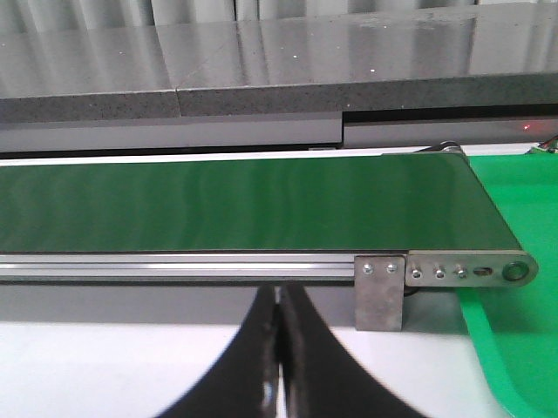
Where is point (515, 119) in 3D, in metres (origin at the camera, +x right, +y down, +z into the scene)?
(0.313, -0.104, 0.566)

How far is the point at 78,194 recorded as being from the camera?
0.396m

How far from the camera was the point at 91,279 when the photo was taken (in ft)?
1.098

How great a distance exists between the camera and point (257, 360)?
77mm

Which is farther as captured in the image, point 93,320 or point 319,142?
point 319,142

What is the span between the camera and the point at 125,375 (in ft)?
1.012

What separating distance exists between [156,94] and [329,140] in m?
0.245

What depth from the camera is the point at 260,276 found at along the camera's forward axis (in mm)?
315

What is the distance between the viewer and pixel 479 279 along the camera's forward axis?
288 mm

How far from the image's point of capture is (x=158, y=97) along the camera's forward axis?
58.2 centimetres

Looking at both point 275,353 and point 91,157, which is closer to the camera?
point 275,353

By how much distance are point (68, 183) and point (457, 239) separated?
1.142 feet

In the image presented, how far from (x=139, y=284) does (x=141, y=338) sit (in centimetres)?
6.6

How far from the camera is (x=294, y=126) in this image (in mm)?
600

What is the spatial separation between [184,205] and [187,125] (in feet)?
0.902

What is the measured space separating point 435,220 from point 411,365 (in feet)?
0.339

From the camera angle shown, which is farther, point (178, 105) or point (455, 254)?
point (178, 105)

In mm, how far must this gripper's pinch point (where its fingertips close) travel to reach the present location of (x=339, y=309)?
243

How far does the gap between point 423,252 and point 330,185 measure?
0.369 feet

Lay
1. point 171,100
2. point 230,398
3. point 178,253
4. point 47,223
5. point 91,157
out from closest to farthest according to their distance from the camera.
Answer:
point 230,398 → point 178,253 → point 47,223 → point 171,100 → point 91,157

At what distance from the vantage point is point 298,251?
0.991ft

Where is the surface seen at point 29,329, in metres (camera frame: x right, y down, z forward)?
(-0.202, 0.107, 0.355)

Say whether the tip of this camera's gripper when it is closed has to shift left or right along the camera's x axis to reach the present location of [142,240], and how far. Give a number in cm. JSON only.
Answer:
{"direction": "left", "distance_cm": 10.4}

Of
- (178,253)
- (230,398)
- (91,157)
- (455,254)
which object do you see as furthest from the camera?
(91,157)

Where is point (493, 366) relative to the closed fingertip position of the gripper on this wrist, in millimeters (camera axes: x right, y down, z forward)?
(125, 67, 139)

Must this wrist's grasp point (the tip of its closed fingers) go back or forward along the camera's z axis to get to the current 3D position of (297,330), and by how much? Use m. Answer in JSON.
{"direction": "back", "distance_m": 0.029}

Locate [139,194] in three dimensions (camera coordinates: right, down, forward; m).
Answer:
(-0.123, -0.004, 0.387)
